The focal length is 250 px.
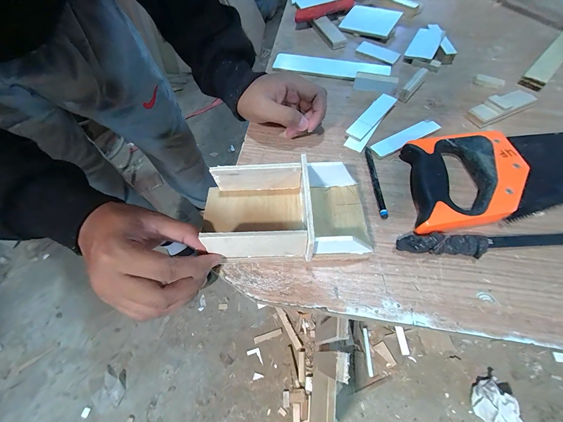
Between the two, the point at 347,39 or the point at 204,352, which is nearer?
the point at 347,39

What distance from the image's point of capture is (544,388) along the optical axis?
2.656ft

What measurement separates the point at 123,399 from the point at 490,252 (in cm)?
107.1

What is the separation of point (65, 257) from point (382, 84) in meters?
1.27

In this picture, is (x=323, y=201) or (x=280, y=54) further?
(x=280, y=54)

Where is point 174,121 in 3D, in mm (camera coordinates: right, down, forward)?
(-268, -224, 636)

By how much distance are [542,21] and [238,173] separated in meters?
0.70

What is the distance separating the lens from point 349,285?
0.24 m

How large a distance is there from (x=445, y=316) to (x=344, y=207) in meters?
0.13

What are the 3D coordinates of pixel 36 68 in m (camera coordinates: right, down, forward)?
(-0.373, -0.217, 0.385)

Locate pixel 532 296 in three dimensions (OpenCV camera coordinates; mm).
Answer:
(236, 81, 238)

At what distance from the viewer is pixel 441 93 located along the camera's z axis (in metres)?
0.39

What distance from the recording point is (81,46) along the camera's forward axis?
1.394 ft

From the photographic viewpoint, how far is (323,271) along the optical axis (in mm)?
252

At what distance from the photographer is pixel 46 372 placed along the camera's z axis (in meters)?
0.84

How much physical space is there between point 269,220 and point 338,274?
0.288 ft

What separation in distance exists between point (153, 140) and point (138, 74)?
14.3 centimetres

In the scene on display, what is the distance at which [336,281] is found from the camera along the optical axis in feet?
0.81

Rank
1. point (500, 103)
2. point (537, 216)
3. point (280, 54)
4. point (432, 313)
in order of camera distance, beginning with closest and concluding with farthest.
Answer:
point (432, 313), point (537, 216), point (500, 103), point (280, 54)

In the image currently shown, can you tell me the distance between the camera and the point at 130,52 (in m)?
0.50

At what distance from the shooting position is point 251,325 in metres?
0.92

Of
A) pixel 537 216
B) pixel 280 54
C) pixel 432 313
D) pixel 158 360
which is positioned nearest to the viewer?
pixel 432 313

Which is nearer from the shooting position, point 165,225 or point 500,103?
point 165,225
